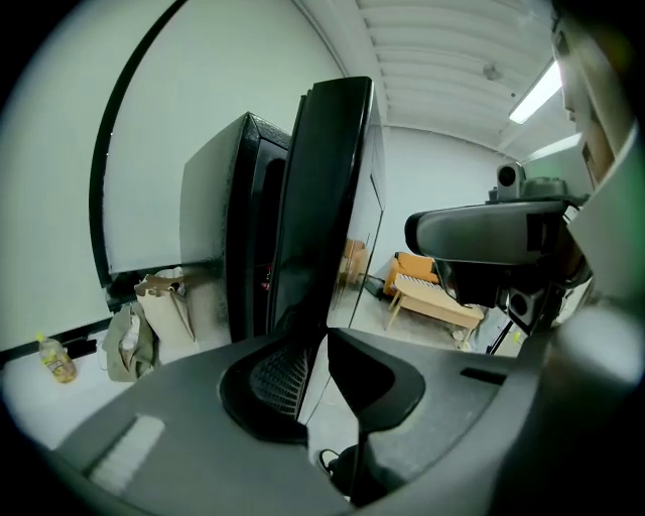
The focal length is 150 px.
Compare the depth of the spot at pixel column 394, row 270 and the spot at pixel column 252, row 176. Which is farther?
The spot at pixel column 394, row 270
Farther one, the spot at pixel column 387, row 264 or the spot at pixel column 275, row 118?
The spot at pixel column 387, row 264
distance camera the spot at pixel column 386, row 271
2.43 metres
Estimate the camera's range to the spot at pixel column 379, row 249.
2.42 metres
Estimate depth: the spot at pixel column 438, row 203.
1.91 metres
